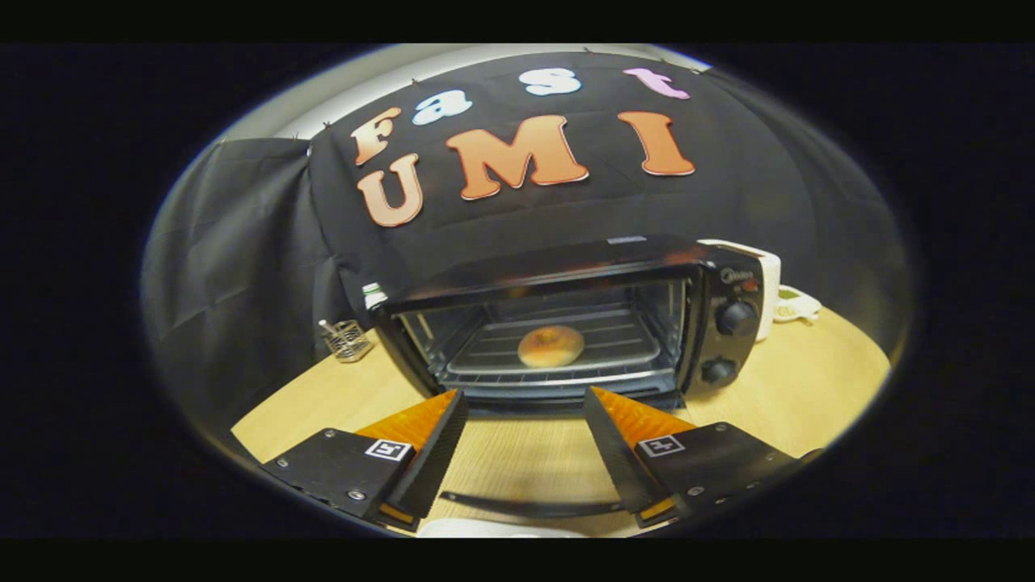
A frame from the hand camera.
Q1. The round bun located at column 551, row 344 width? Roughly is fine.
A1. 7 cm

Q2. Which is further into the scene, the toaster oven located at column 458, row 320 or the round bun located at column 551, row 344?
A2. the toaster oven

